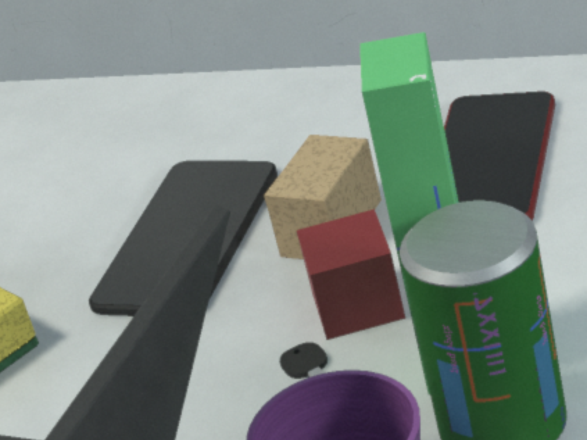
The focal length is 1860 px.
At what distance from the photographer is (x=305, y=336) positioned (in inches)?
41.20

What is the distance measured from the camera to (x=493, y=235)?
87.8cm

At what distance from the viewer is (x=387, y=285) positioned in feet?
3.367

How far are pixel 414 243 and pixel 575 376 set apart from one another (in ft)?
0.465

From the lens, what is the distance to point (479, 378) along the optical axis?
2.917 ft

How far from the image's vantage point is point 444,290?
2.831 ft

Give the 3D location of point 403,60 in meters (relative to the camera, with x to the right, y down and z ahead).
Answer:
(0.053, -0.077, 0.892)

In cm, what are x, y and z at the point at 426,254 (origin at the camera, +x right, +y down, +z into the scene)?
(6.3, 1.6, 87.6)

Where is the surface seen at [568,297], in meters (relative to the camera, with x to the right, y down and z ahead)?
(0.152, 0.043, 1.025)

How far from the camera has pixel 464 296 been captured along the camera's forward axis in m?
0.861

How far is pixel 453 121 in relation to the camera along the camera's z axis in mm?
1184

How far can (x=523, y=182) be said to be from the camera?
1.112 m

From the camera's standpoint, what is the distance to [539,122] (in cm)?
116.2
